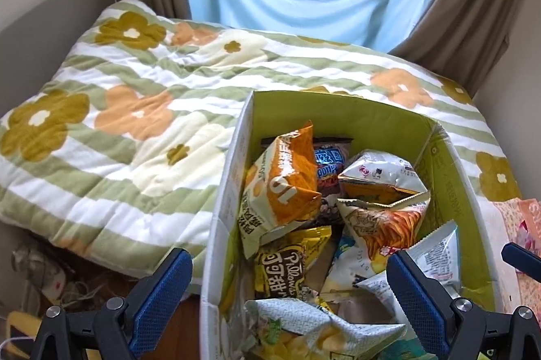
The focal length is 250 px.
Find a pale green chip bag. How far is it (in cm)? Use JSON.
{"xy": [315, 345], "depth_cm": 14.6}
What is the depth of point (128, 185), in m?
0.489
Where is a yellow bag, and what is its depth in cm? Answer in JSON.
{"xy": [286, 268], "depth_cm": 22.0}
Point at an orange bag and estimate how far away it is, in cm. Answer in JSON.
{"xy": [286, 178], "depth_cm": 19.8}
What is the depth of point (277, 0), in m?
1.081
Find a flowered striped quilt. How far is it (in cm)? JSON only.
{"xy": [99, 129], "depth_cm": 51.7}
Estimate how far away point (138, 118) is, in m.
0.607
